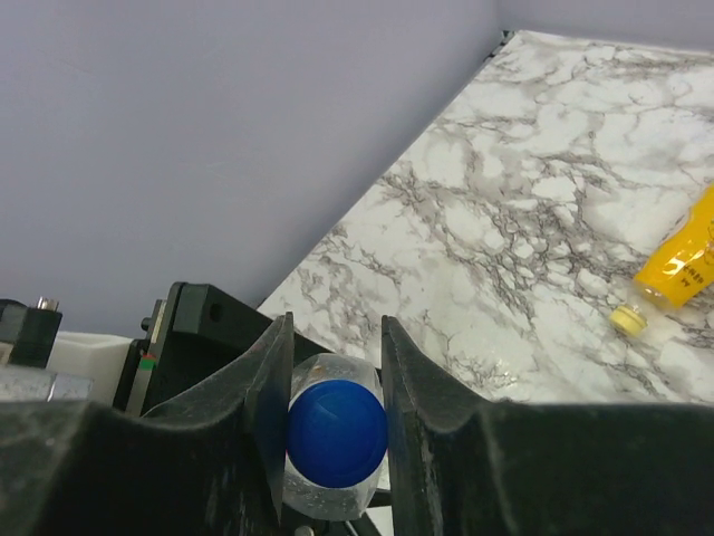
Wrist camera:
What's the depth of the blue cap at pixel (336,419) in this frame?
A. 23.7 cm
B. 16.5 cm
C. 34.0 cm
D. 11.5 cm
D
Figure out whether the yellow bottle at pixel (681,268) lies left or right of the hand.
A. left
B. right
B
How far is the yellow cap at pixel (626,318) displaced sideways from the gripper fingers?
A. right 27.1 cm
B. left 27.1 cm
A
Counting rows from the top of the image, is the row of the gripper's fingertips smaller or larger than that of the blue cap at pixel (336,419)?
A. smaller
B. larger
A
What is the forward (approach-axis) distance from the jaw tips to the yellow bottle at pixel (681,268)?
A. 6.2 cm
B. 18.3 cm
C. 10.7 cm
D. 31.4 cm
B
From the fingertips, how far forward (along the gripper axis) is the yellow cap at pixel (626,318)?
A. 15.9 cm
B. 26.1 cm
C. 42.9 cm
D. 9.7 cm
A
